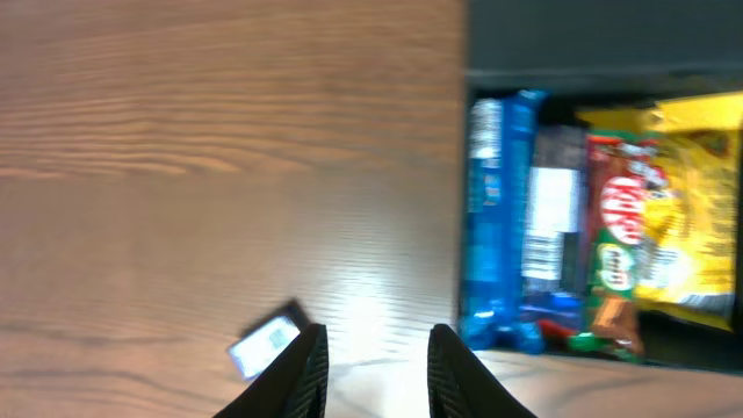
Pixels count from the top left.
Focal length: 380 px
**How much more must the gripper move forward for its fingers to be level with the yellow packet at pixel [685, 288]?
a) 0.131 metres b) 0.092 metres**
a) 0.131 metres

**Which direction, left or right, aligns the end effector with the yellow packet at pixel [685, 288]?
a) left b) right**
b) right

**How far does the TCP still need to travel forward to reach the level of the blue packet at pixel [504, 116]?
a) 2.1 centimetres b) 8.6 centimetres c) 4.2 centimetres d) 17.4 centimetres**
d) 17.4 centimetres

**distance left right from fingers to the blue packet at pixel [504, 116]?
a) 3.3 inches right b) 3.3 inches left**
a) 3.3 inches right

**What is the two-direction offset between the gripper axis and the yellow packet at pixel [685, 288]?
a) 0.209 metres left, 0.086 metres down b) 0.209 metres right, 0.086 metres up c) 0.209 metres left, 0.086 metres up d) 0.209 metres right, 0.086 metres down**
d) 0.209 metres right, 0.086 metres down

